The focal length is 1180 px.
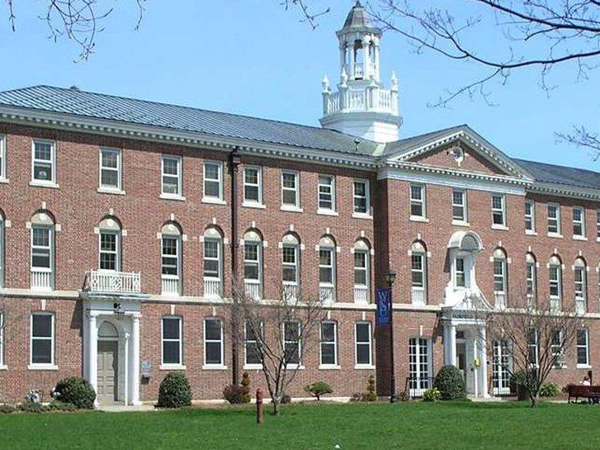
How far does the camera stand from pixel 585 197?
2456 inches

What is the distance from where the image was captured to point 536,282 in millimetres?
59248

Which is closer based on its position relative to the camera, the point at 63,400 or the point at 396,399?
the point at 63,400

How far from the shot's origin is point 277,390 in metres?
36.6

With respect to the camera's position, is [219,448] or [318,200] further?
[318,200]

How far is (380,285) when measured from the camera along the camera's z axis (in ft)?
173

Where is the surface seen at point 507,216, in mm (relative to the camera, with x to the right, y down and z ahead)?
(10212, -403, 57391)

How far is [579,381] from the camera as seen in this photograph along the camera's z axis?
59.7 m

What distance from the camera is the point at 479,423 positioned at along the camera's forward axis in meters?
28.8

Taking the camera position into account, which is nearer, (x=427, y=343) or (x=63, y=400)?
(x=63, y=400)

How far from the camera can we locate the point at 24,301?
42.1m

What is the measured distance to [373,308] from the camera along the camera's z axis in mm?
52337

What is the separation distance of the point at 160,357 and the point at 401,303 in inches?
484

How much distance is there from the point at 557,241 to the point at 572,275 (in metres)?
2.07

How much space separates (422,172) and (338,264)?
6.07 m

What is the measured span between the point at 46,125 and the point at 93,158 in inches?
87.7

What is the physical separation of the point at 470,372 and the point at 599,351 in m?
10.7

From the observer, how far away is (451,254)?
54.6 meters

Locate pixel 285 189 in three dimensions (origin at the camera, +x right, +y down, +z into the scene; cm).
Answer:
(-62, -150, 5005)

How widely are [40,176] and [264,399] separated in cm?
1252

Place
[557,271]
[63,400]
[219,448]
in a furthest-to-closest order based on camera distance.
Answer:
[557,271] > [63,400] > [219,448]

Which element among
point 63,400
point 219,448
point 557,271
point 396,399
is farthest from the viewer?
point 557,271

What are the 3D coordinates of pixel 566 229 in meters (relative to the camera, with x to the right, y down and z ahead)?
(14.01, 0.26, 61.34)
